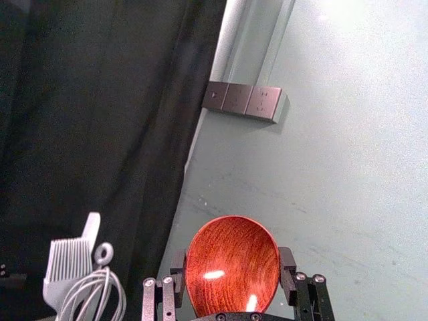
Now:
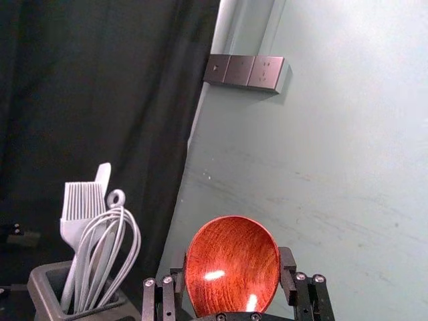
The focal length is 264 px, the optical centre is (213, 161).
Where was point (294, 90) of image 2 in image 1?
[291, 121]
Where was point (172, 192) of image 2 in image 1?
[168, 217]
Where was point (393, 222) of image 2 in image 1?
[390, 260]
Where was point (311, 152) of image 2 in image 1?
[307, 184]
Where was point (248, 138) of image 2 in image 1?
[245, 165]
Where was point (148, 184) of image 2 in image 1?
[143, 209]
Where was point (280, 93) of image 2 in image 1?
[277, 123]
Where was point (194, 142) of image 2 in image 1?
[191, 167]
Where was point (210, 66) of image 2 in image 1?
[209, 93]
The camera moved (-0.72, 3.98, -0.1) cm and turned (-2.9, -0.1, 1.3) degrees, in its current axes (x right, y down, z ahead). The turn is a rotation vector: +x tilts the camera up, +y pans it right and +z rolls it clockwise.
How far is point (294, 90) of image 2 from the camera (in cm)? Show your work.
In image 1: (291, 121)
Lens distortion: small
Without the rotation = (291, 121) rotated by (2.9, 0.1, -1.3) degrees = (291, 105)
Shift in y = 105 − 90 = 15 px
Pixels from centre = 105 − 161 = -56 px
Depth = (focal length × move down − pixels from centre × move ahead) / shift = (264 × 3.98 − (-56) × (-0.1)) / 15 = (1050.72 − 5.6) / 15 = 1045.12 / 15 = 69.7 cm
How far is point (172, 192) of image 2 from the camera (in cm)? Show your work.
In image 1: (168, 217)
Lens distortion: small
Without the rotation = (168, 217) rotated by (2.9, 0.1, -1.3) degrees = (170, 204)
Shift in y = 204 − 192 = 12 px
Pixels from centre = 204 − 161 = 43 px
Depth = (focal length × move down − pixels from centre × move ahead) / shift = (264 × 3.98 − 43 × (-0.1)) / 12 = (1050.72 − (-4.3)) / 12 = 1055.02 / 12 = 87.9 cm
